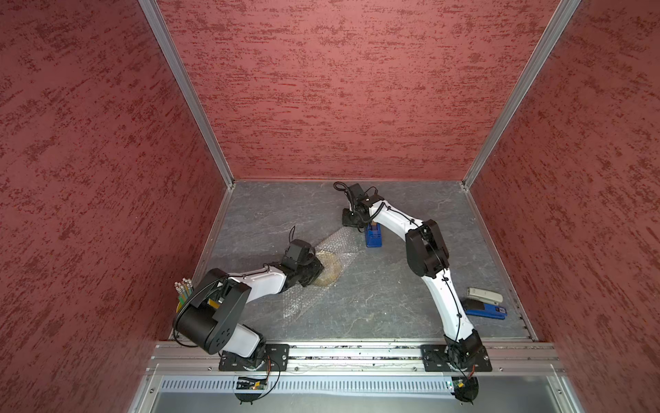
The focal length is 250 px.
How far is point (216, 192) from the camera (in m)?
1.154
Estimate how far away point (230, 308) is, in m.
0.452
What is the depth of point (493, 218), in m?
1.079
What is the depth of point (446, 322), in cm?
67.4
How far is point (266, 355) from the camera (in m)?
0.753
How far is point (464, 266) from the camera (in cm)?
95.2
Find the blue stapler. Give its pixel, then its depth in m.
(490, 311), 0.819 m
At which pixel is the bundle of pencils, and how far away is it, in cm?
(184, 288), 71.5 cm
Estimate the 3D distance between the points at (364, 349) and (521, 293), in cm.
62.2
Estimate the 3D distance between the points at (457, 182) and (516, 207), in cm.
33.3
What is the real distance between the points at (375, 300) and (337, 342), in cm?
18.4
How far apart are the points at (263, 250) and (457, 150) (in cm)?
95.0
